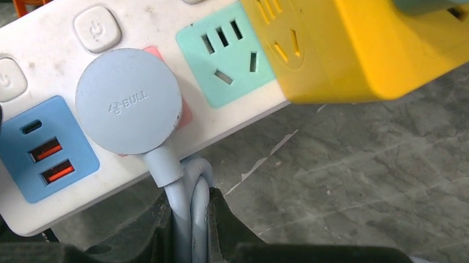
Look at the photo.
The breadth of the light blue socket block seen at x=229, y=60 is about 3 cm.
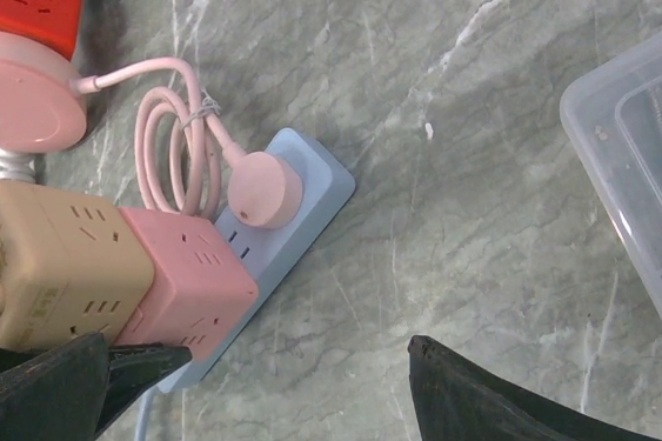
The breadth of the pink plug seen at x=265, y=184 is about 4 cm.
